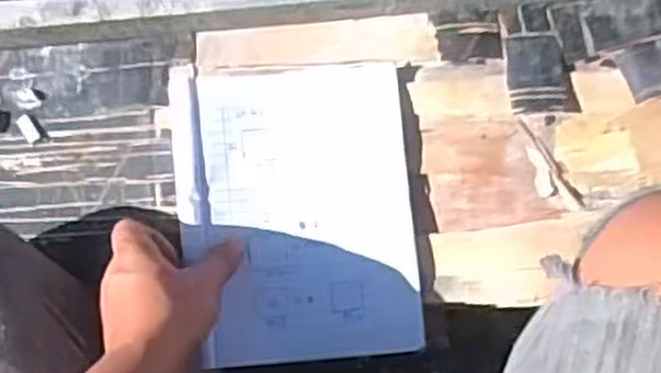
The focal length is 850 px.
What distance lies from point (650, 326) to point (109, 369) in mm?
262

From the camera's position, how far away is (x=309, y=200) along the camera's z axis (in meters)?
0.592

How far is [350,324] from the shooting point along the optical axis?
57.6cm

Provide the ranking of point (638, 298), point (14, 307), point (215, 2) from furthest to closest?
point (215, 2) > point (14, 307) > point (638, 298)

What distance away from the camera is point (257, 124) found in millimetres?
599

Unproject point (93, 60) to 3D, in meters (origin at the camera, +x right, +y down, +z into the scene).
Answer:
(-0.179, -0.095, 0.637)

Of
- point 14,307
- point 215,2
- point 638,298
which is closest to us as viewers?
point 638,298

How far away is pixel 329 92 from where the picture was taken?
0.610m

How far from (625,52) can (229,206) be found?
0.981 ft

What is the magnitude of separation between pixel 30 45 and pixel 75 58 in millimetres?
36

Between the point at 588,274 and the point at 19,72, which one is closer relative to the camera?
the point at 588,274

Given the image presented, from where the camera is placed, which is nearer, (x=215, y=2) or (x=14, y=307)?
(x=14, y=307)

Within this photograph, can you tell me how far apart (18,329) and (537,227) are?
13.47 inches

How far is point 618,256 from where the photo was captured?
0.416 m

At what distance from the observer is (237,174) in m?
0.591

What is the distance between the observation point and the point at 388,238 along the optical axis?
588 mm

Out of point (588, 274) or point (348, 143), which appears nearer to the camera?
point (588, 274)

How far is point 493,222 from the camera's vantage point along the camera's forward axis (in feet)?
1.971

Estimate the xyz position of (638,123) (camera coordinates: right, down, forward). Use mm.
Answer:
(211, -43, 599)

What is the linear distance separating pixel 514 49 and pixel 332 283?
20.9 cm

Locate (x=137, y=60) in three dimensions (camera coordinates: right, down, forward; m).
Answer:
(-0.144, -0.094, 0.633)

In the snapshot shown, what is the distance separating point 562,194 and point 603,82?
0.281 feet

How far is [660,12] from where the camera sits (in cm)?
61.1
